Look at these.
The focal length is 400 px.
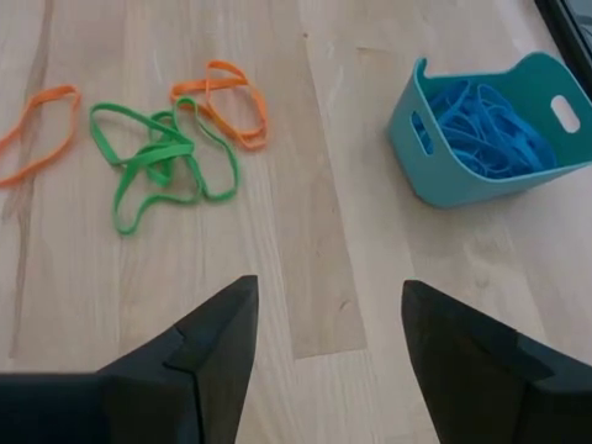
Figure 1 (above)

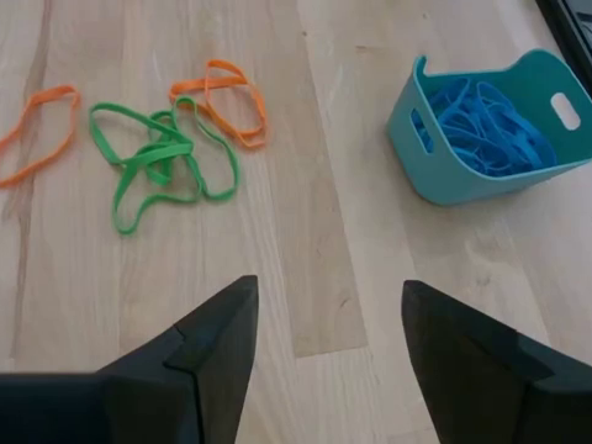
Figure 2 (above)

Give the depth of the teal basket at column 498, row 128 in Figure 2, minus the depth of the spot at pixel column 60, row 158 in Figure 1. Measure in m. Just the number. 0.065
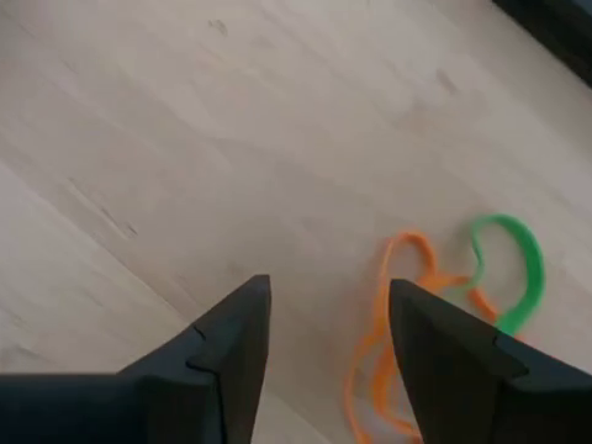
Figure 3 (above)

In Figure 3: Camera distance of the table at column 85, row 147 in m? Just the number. 0.126
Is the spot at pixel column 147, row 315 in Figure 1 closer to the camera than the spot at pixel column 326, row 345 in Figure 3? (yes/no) no
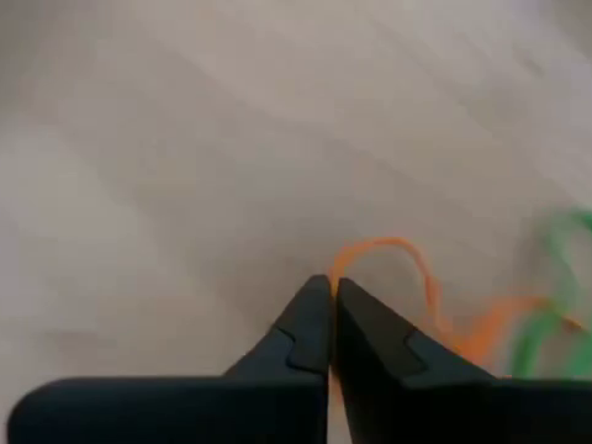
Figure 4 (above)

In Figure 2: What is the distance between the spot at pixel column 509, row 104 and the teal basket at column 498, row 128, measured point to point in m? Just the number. 0.037
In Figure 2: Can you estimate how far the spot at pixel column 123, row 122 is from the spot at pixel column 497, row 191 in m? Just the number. 0.260
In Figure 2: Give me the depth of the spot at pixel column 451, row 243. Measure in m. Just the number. 0.291
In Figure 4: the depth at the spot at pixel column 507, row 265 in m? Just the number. 0.120
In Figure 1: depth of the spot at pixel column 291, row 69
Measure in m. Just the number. 0.316
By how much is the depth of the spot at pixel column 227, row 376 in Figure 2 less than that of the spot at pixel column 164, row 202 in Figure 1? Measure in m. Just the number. 0.170
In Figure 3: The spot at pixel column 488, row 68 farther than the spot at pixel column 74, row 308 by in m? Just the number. 0.022
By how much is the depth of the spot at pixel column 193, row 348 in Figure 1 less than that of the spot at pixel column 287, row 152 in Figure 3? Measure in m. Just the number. 0.067
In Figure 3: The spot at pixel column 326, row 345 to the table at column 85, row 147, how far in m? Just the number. 0.098
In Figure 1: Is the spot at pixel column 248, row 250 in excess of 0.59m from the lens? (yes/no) no
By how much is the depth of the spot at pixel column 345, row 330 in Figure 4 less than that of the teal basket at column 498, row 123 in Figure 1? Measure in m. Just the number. 0.231
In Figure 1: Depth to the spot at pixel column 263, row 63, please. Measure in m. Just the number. 0.311
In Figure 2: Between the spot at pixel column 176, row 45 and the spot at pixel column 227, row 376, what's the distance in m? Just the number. 0.282
